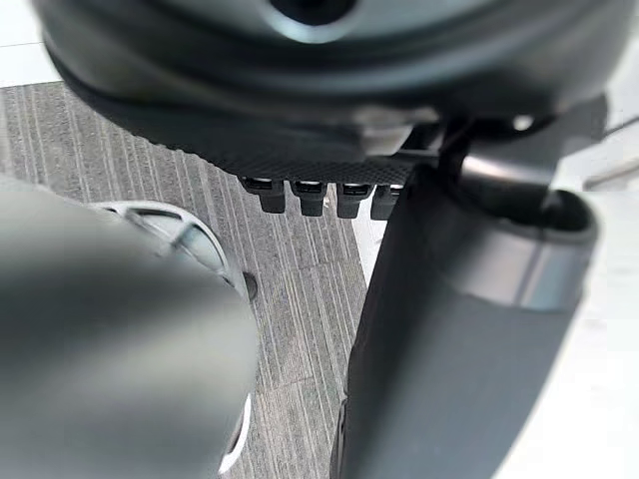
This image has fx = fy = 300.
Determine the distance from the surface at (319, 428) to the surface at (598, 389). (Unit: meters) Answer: Somewhere around 0.490 m.
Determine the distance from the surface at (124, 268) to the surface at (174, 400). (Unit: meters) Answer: Somewhere around 0.057 m.
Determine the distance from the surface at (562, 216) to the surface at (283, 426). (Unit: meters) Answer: Somewhere around 0.621 m.
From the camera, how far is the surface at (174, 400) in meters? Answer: About 0.112 m.
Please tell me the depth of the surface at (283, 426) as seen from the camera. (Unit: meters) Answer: 0.559 m from the camera.
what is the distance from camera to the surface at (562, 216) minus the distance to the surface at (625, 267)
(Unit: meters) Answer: Looks like -0.122 m.
